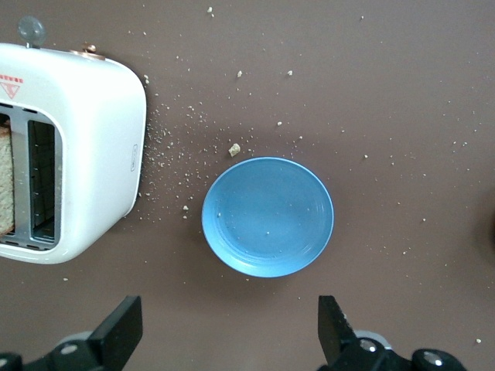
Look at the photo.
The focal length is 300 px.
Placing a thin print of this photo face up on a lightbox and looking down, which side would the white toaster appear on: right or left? left
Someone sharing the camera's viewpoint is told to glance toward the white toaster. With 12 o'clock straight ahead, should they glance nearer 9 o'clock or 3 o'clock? 9 o'clock
